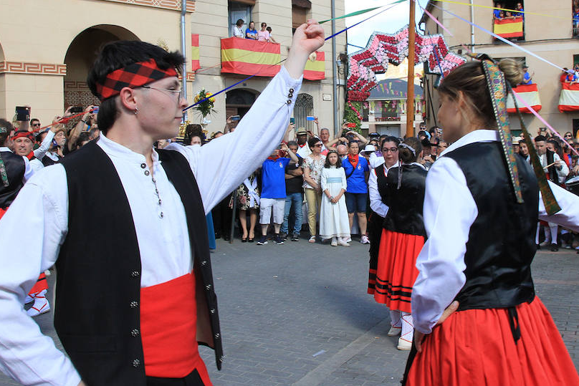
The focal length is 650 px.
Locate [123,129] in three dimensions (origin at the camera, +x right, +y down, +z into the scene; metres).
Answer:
(-0.53, -0.21, 2.12)

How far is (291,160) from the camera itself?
12.5 m

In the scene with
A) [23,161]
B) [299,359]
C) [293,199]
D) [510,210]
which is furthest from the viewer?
[293,199]

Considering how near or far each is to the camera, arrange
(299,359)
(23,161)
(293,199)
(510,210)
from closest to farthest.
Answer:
(510,210) → (299,359) → (23,161) → (293,199)

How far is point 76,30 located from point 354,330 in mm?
11077

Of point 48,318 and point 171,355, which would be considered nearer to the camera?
point 171,355

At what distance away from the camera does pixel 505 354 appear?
2271 millimetres

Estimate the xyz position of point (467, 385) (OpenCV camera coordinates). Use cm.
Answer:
(63, 68, 228)

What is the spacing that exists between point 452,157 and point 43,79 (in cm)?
1342

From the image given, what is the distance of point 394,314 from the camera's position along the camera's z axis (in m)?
6.01

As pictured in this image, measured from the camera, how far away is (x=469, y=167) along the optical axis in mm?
2325

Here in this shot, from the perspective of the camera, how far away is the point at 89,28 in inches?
612

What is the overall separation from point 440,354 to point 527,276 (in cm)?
48

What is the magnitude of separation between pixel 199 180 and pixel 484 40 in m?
26.9

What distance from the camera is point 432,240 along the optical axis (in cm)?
227

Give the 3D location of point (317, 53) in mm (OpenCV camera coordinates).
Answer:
(1031, -5058, 23078)

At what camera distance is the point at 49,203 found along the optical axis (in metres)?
1.86

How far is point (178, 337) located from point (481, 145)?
4.21ft

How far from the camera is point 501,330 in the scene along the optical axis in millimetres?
2315

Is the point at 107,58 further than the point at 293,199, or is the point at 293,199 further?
the point at 293,199

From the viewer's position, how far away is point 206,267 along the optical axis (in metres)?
2.14

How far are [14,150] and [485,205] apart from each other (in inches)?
231

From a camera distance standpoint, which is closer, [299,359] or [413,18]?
[299,359]
